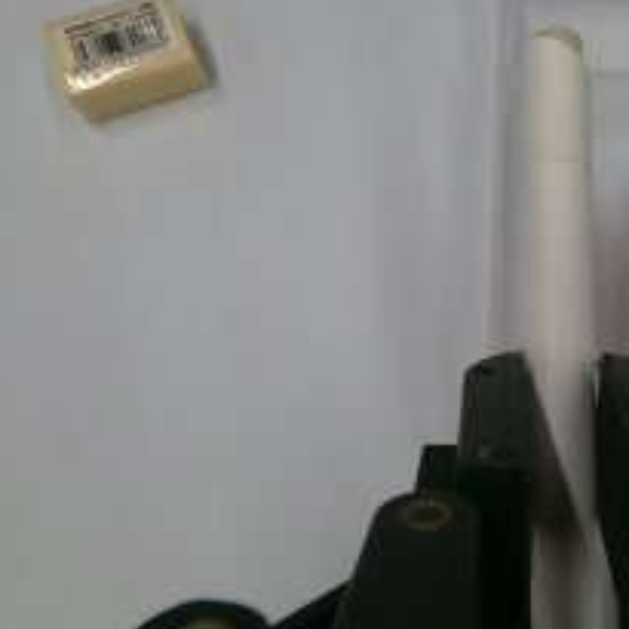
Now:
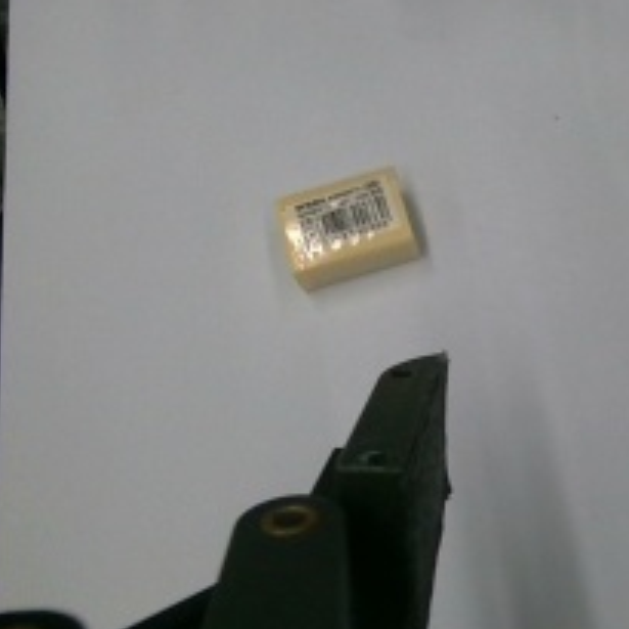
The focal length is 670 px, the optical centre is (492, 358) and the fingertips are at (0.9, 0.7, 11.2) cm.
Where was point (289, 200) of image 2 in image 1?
[59, 23]
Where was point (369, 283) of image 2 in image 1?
[157, 111]
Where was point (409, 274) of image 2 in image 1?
[199, 100]
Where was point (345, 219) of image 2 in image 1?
[119, 41]
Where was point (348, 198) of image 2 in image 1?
[121, 19]
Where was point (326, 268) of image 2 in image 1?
[106, 93]
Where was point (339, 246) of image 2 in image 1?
[116, 70]
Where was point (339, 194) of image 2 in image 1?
[111, 16]
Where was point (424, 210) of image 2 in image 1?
[208, 27]
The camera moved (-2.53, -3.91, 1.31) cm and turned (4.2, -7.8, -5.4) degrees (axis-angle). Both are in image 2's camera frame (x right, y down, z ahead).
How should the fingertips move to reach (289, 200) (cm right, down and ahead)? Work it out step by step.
In image 1: (59, 23)
Lens distortion: small
Corrected for the turn = (59, 23) rotated by (-4.2, 7.8, 5.4) degrees = (217, 72)
Parallax in y = 72 - 200 = -128 px
Pixels from centre = 72 - 358 = -286 px
Depth = (focal length * move down - pixels from centre * move ahead) / parallax = (670 * (-3.91) - (-286) * 1.31) / (-128) = (-2619.7 - (-374.66)) / (-128) = -2245.04 / (-128) = 17.5 cm
Right of the camera = (x - centre x) * depth / focal length = (289 - 492) * 17.5 / 670 = -5.3 cm
Down from the camera = (y - centre y) * depth / focal length = (200 - 358) * 17.5 / 670 = -4.1 cm
From the fingertips = (right, down, depth) - fingertips = (-5.3, -4.1, 17.5) - (0.9, 0.7, 11.2) = (-6.2, -4.8, 6.3) cm
Between the fingers? no
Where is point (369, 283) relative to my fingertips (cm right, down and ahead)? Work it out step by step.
In image 1: (157, 111)
Lens distortion: small
Corrected for the turn = (157, 111) rotated by (-4.2, 7.8, 5.4) degrees = (291, 153)
Parallax in y = 153 - 283 = -130 px
Pixels from centre = 153 - 358 = -205 px
Depth = (focal length * move down - pixels from centre * move ahead) / parallax = (670 * (-3.91) - (-205) * 1.31) / (-130) = (-2619.7 - (-268.55)) / (-130) = -2351.15 / (-130) = 18.1 cm
Right of the camera = (x - centre x) * depth / focal length = (369 - 492) * 18.1 / 670 = -3.3 cm
Down from the camera = (y - centre y) * depth / focal length = (283 - 358) * 18.1 / 670 = -2.0 cm
From the fingertips = (right, down, depth) - fingertips = (-3.3, -2.0, 18.1) - (0.9, 0.7, 11.2) = (-4.2, -2.7, 6.9) cm
Between the fingers? no
